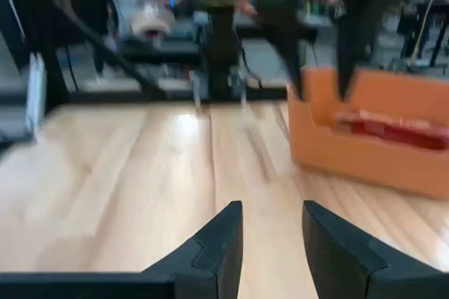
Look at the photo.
<question>How far in front of the tool tip does the orange tub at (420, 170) sit along the tool axis, ignoring sideways offset?</question>
<answer>Something like 9.7 inches.</answer>
